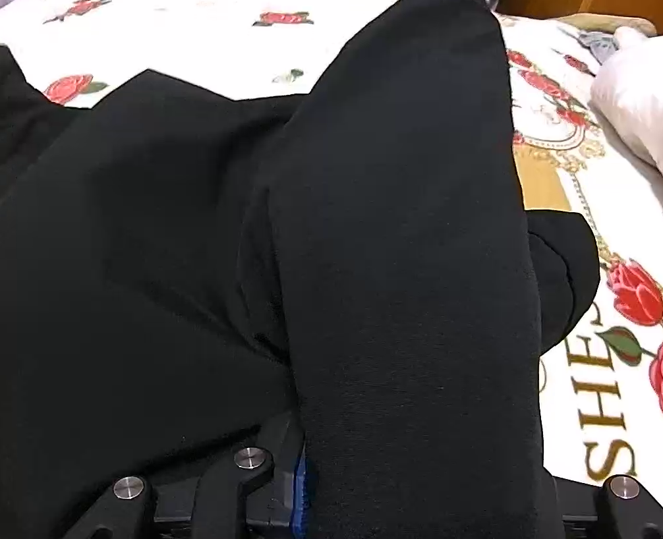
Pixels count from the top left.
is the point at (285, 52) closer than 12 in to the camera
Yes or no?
No.

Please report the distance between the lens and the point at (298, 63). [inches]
20.2

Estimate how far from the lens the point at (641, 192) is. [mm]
463

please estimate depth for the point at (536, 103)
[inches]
22.3

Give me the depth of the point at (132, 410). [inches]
4.4

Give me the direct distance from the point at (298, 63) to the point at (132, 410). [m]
0.521

